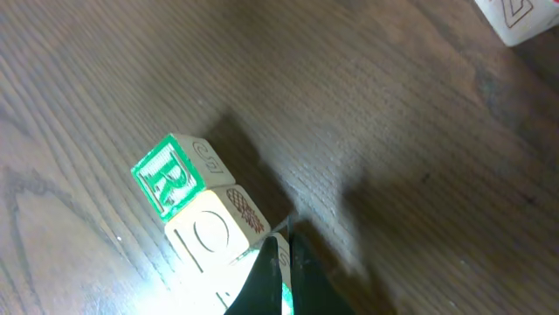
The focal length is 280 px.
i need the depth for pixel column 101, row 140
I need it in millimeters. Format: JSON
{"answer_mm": 173}
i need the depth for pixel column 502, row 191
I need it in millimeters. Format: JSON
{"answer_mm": 114}
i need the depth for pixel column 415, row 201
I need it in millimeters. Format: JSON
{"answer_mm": 123}
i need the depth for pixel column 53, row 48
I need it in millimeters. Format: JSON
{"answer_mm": 187}
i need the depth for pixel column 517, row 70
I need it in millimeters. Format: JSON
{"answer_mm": 115}
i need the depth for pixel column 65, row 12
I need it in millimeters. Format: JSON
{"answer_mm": 186}
